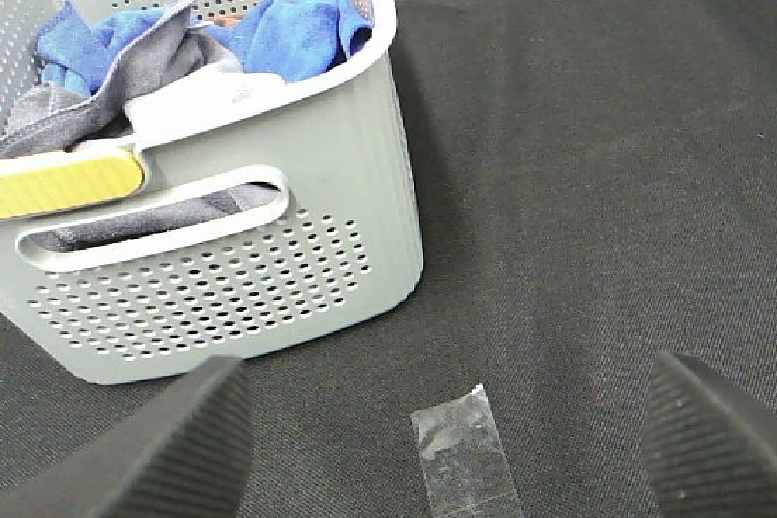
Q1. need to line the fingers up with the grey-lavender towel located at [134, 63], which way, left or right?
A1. From what I can see, left.

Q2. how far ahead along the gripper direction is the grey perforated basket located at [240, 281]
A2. 23.1 cm ahead.

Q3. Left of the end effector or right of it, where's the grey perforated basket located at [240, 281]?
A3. For the grey perforated basket located at [240, 281], it's left.

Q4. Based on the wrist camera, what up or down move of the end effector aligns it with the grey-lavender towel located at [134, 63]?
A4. I'd say 1.1 cm up.

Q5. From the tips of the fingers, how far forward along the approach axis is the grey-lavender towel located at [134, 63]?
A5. 33.8 cm or so.

